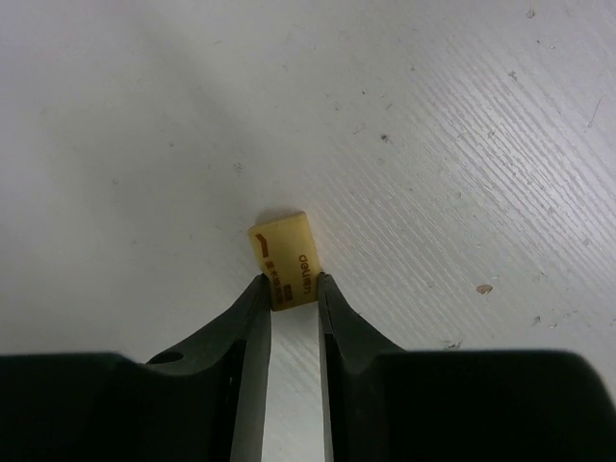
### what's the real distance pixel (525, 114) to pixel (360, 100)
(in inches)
Around 2.3 inches

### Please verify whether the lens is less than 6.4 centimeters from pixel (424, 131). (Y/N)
N

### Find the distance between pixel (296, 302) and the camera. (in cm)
Around 14.8 centimeters

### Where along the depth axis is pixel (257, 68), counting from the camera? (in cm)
Around 13.6 centimeters

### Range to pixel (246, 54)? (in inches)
Around 5.3 inches

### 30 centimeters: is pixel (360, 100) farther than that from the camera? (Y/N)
N

